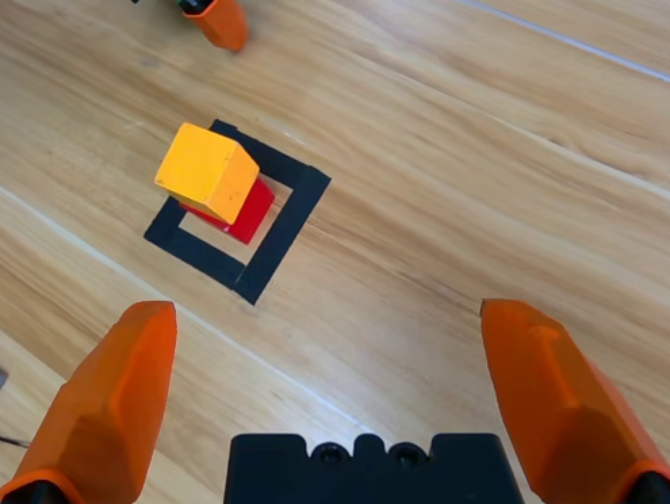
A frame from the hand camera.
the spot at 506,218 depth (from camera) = 0.345 m.
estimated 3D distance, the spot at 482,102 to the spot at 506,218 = 0.082 m.
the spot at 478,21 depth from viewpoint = 0.378 m.
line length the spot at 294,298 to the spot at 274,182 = 0.085 m.
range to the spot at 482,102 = 0.365 m.
